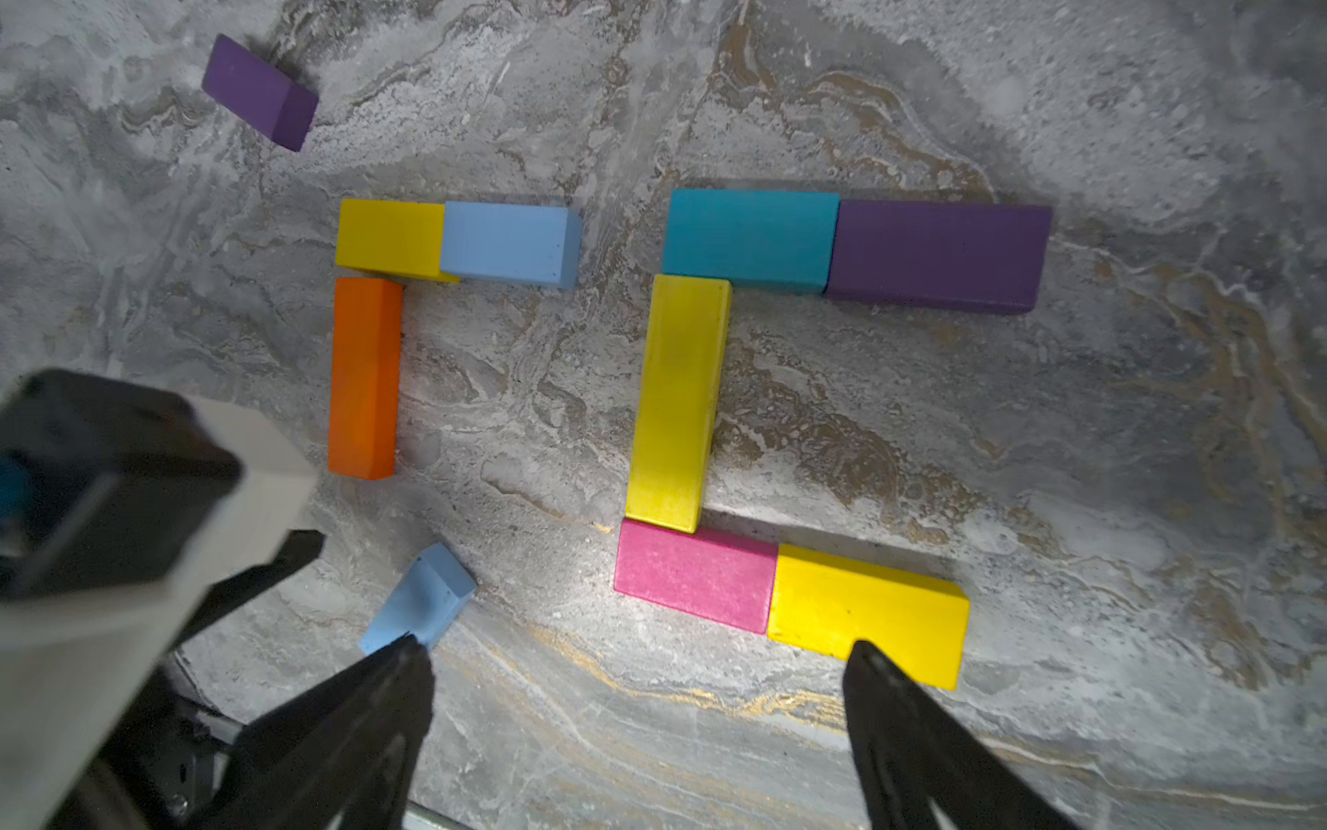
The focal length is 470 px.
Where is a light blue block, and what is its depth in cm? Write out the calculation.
Position in the image: (426, 600)
Opposite edges: (392, 590), (445, 629)
Size in the image = sqrt((445 - 392)**2 + (629 - 590)**2) = 66 px
Real size ~ 3.1 cm
Distance = focal length * real size / size in the image = 470 * 3.1 / 66 = 22.1 cm
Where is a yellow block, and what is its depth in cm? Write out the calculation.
Position in the image: (688, 303)
Opposite edges: (640, 397), (715, 407)
Size in the image = sqrt((715 - 640)**2 + (407 - 397)**2) = 76 px
Real size ~ 2.9 cm
Distance = focal length * real size / size in the image = 470 * 2.9 / 76 = 17.9 cm
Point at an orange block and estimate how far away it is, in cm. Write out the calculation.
Position in the image: (366, 312)
Opposite edges: (331, 376), (398, 379)
Size in the image = sqrt((398 - 331)**2 + (379 - 376)**2) = 67 px
Real size ~ 3.2 cm
Distance = focal length * real size / size in the image = 470 * 3.2 / 67 = 22.4 cm
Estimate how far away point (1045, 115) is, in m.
0.156
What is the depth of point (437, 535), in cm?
22.9
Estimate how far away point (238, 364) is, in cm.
26.4
